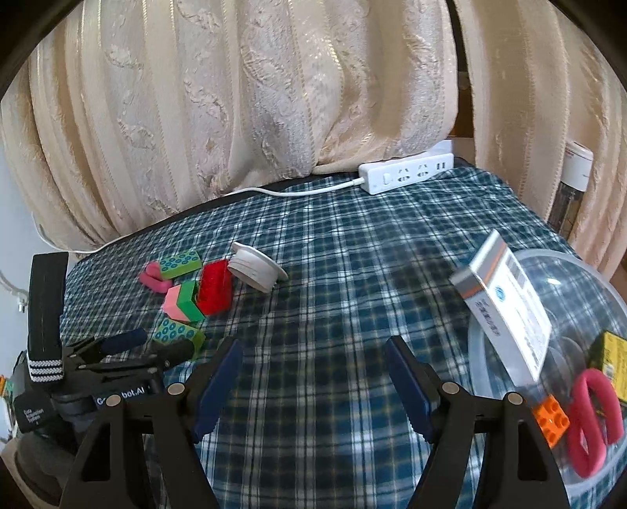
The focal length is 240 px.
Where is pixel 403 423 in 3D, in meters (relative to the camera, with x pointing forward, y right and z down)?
(0.130, 0.059, 0.098)

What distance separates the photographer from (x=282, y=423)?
148 mm

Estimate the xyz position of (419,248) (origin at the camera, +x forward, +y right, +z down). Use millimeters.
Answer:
(245, 114, -29)

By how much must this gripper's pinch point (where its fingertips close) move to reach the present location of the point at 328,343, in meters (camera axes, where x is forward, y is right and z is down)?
(0.061, 0.010, 0.019)

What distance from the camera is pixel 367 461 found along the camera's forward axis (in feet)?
0.385

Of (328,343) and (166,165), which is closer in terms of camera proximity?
(328,343)

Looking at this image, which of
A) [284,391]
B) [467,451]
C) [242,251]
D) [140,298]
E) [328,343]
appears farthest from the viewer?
[140,298]

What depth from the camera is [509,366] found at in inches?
4.51

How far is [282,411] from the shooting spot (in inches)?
6.10

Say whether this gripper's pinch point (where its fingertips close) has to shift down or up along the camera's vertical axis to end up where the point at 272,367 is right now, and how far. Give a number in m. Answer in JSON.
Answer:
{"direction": "down", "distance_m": 0.038}

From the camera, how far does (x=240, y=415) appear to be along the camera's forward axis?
0.156 metres

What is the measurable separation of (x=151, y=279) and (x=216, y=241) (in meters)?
0.119

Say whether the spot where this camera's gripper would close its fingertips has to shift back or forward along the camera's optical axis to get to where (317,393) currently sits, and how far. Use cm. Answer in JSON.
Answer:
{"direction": "forward", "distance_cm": 3.2}

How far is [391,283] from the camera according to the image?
220mm

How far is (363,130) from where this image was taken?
371mm

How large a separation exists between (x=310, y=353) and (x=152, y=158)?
0.499 meters

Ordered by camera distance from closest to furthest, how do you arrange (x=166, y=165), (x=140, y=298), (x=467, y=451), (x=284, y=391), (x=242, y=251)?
(x=467, y=451) < (x=284, y=391) < (x=242, y=251) < (x=140, y=298) < (x=166, y=165)

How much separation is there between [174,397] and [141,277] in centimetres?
32.2

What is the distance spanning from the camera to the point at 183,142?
372 mm

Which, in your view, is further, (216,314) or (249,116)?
(249,116)

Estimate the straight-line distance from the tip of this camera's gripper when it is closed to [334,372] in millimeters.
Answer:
57

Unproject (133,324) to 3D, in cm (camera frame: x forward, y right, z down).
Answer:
(25.2, -24.3, 6.6)

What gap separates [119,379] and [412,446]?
18.9cm

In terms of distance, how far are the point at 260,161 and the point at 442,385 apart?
0.440 metres

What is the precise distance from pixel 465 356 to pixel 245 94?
0.412 metres

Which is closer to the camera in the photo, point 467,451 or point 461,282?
point 467,451

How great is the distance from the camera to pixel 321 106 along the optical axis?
31.6 cm
